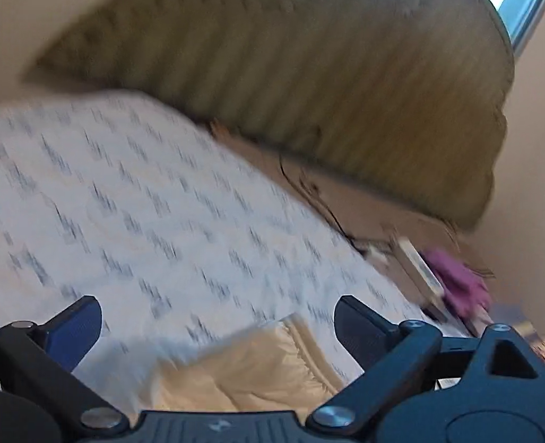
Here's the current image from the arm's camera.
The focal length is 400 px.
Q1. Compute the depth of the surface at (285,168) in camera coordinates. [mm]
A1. Approximately 979 mm.

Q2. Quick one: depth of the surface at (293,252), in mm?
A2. Approximately 539 mm.

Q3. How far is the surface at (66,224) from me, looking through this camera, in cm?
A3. Looks like 31.6 cm.

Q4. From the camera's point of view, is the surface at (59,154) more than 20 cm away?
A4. Yes

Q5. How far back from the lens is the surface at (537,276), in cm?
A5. Somewhere near 172.4 cm.

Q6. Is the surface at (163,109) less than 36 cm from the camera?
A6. No

